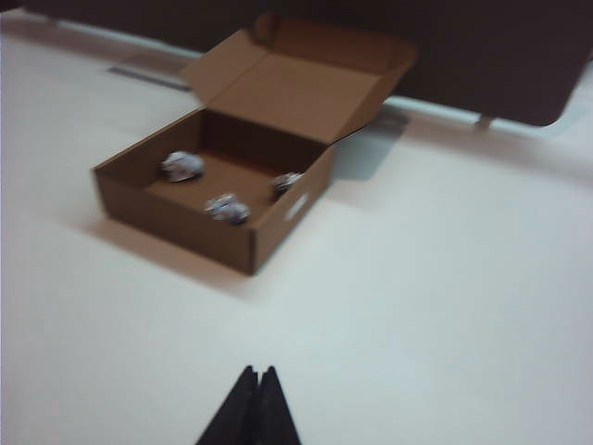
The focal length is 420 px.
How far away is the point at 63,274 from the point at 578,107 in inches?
33.94

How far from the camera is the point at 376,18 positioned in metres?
0.664

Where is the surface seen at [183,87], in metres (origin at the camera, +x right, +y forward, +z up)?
(-0.214, 0.768, 0.242)

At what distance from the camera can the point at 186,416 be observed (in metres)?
0.316

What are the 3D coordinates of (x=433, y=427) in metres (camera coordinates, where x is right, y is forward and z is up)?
(0.098, 0.317, -0.155)

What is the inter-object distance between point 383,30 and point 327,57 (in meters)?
0.102

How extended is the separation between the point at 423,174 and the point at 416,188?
38mm

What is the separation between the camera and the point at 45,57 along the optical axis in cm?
85.3

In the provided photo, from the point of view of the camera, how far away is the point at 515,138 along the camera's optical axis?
67.3 centimetres

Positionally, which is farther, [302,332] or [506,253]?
[506,253]

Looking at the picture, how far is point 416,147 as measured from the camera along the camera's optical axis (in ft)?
2.098

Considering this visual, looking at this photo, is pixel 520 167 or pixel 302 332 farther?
pixel 520 167

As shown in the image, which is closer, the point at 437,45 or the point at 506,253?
the point at 506,253

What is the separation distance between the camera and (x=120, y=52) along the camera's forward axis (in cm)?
89.2

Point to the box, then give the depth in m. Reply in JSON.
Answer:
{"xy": [177, 218], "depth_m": 0.426}

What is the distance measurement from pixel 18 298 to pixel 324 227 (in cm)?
31.2

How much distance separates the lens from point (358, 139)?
65.3 cm

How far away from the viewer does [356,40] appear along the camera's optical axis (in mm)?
641
